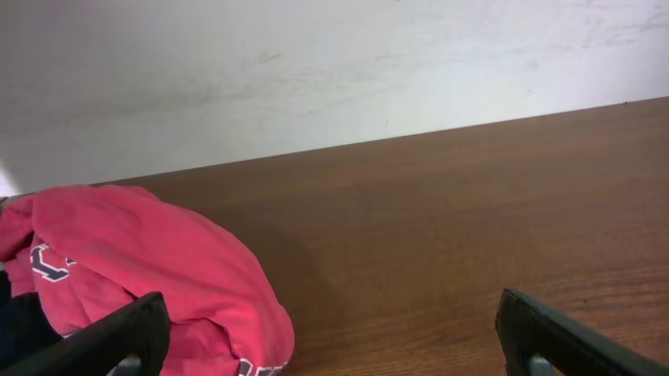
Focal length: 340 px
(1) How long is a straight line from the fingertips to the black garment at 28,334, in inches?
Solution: 11.0 inches.
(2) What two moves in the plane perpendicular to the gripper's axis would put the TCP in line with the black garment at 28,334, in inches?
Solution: 8.8 inches left / 5.2 inches down.
